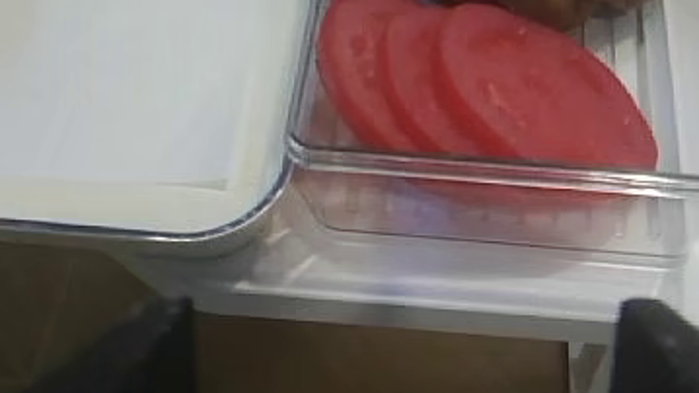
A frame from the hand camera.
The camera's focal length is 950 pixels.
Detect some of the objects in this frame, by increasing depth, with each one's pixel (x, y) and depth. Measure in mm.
- red tomato slice: [409, 45]; 296 mm
- red tomato slice: [524, 90]; 302 mm

